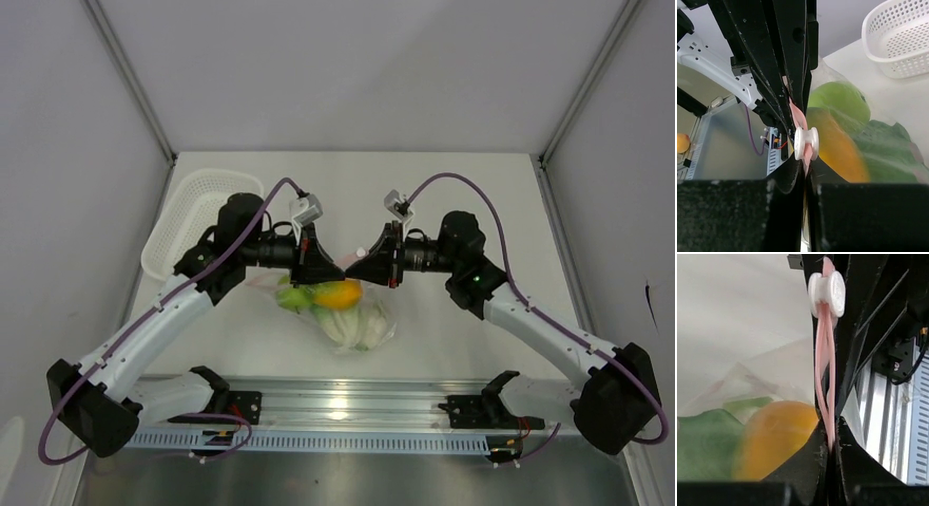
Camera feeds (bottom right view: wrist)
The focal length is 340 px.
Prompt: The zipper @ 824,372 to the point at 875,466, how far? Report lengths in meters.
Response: 0.055m

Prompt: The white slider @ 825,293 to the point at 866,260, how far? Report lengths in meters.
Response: 0.020m

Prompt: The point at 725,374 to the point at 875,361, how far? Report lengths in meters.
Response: 0.226m

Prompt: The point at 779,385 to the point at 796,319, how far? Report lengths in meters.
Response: 0.114m

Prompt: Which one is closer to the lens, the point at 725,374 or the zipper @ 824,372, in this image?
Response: the zipper @ 824,372

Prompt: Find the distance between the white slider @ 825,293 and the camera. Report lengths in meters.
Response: 0.125m

